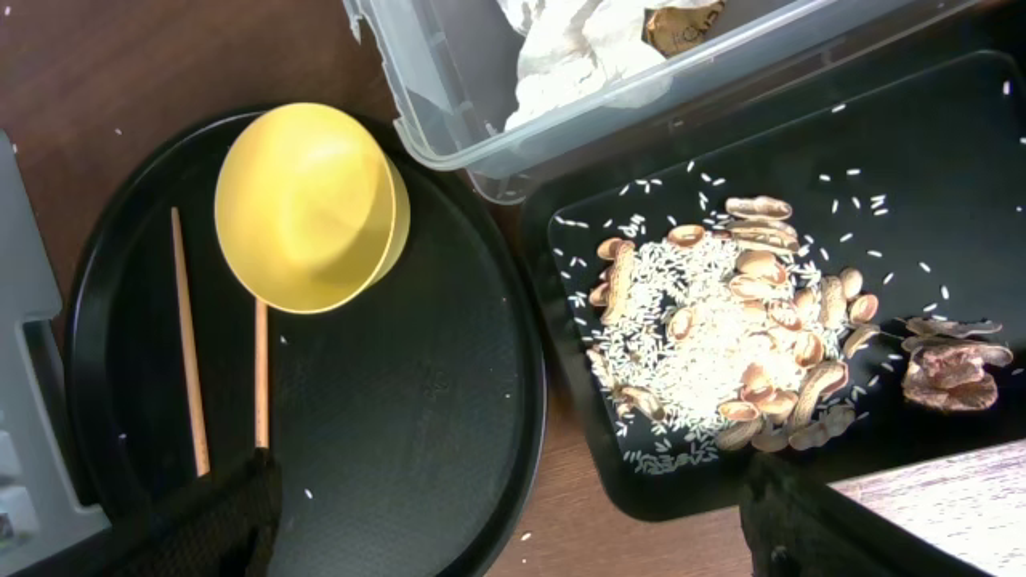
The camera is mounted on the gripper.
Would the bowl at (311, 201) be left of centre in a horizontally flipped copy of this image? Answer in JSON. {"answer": "no"}
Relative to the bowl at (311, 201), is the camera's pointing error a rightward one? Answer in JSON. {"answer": "yes"}
